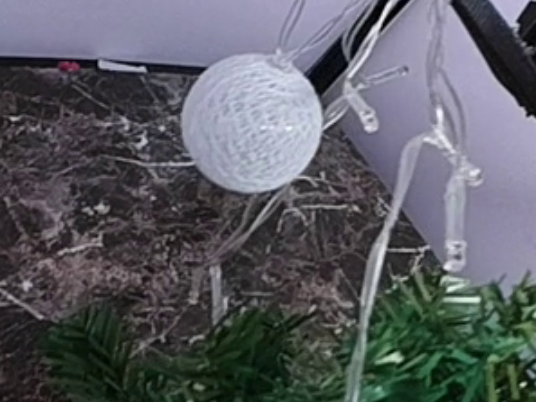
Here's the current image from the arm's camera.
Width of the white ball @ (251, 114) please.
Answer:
2.0 inches
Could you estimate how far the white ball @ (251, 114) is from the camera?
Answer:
8.5 inches
